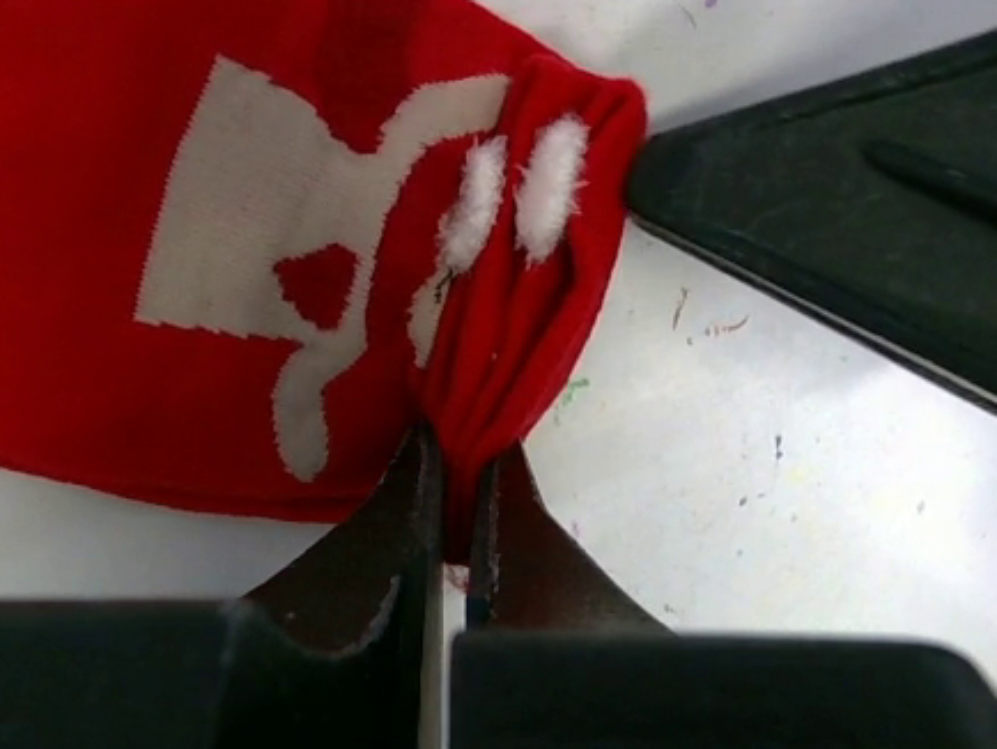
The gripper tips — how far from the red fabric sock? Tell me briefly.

Something like 6.3 cm.

